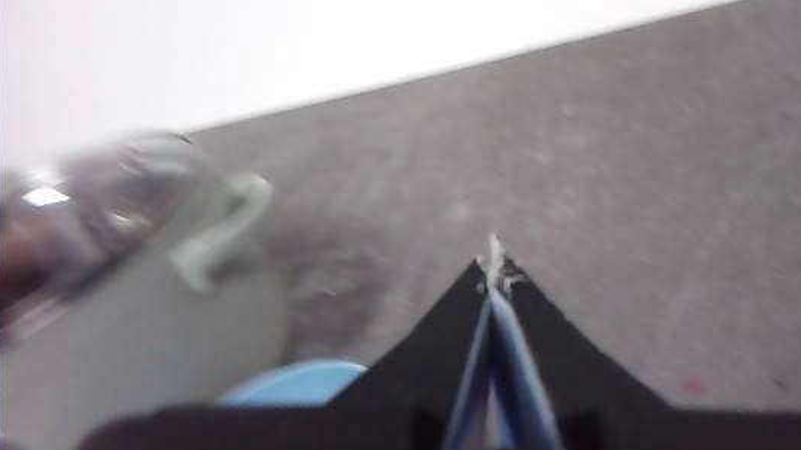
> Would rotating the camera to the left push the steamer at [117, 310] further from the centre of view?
no
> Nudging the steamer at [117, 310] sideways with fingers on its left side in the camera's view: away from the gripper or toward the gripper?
toward the gripper
